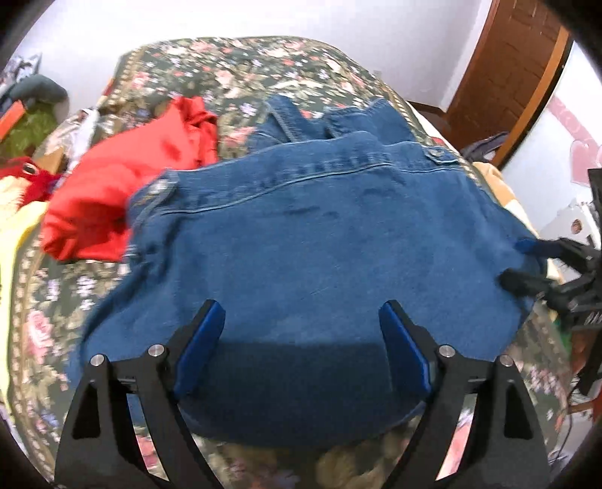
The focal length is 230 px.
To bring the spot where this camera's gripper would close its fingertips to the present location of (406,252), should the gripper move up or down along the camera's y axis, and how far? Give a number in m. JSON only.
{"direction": "up", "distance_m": 0.027}

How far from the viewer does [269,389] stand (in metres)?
0.101

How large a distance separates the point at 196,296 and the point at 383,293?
0.120 m

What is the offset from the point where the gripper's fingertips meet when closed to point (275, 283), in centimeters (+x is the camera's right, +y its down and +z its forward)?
(-1.6, -0.9, 1.2)

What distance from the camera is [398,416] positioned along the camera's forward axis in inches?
3.44

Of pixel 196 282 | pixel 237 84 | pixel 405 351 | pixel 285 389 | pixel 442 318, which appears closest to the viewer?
pixel 405 351

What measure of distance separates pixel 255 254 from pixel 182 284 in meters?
0.057

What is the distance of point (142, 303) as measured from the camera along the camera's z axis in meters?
0.124

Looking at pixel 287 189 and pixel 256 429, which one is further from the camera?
pixel 287 189

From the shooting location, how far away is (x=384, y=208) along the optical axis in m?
0.178

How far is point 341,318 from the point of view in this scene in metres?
0.123

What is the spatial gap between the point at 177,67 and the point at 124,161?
0.317 metres

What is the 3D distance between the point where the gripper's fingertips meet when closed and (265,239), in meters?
0.059

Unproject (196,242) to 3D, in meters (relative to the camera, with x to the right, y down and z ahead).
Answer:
(-0.081, 0.000, 0.167)

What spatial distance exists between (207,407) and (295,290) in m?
0.086

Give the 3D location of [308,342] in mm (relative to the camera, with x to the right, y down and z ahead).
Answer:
(4, 54, 116)

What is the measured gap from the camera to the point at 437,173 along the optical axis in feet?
0.739

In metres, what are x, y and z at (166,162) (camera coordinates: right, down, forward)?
(-0.143, -0.084, 0.203)

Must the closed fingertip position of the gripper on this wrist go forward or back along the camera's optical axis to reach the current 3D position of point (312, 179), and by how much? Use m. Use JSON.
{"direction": "forward", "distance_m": 0.050}

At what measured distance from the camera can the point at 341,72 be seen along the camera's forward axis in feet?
1.353

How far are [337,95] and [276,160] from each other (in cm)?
20.8

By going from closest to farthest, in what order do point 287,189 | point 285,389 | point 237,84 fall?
point 285,389
point 287,189
point 237,84

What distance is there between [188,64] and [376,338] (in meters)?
0.576

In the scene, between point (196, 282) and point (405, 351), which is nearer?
point (405, 351)

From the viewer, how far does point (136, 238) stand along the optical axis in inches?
5.81

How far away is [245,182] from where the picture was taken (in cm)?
18.6

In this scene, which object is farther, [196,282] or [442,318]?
[196,282]
